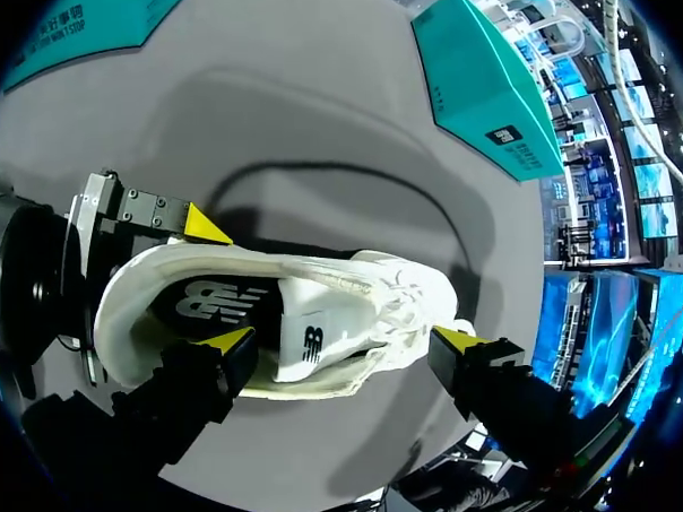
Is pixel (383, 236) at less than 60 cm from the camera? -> yes
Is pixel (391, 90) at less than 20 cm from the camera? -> no
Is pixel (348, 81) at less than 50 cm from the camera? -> yes
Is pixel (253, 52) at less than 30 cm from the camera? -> yes
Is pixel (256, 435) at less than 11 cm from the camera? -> no
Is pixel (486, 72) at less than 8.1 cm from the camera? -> no
